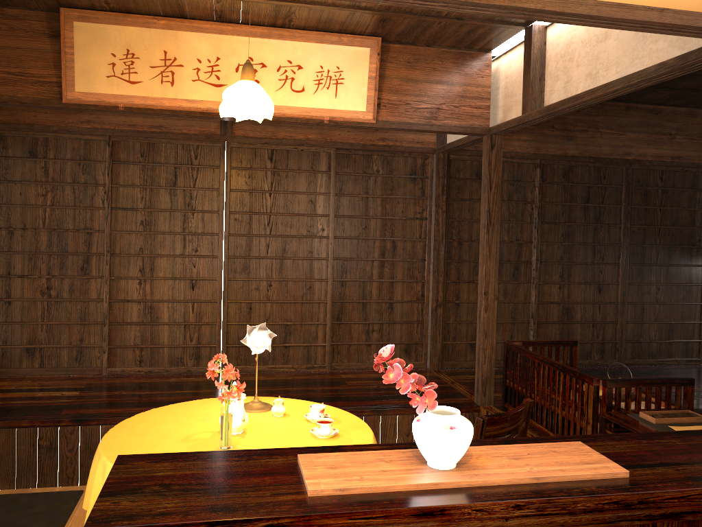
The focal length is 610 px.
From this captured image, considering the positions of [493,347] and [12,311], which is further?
[12,311]

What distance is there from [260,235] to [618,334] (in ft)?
11.9

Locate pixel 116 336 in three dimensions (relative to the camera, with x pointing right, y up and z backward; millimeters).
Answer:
(-1971, -760, -5100)

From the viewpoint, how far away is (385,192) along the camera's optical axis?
5572 mm

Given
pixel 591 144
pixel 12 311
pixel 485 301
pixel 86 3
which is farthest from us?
pixel 591 144

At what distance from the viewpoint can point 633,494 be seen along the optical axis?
1765 mm

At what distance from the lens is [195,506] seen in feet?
5.26

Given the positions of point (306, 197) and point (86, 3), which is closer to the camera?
point (86, 3)

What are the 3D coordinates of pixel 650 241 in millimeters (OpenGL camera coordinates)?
(3003, 47, -6084)

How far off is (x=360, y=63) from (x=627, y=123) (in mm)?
3213

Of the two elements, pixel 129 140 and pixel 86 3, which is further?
pixel 129 140

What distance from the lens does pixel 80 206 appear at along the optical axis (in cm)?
506

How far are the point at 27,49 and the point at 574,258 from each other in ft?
16.1

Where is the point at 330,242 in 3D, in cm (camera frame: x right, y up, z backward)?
(-18, 3, -542)

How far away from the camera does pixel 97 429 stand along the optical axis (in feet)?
13.0

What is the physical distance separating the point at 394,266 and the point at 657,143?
294 cm

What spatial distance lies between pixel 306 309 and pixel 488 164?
2.06 meters

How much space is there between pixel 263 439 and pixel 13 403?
2348 millimetres

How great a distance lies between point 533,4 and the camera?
1.96m

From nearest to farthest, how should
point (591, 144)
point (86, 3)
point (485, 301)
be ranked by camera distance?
point (86, 3) → point (485, 301) → point (591, 144)

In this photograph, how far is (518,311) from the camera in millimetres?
5869

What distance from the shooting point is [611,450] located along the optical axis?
211 centimetres

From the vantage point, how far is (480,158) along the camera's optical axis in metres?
5.72
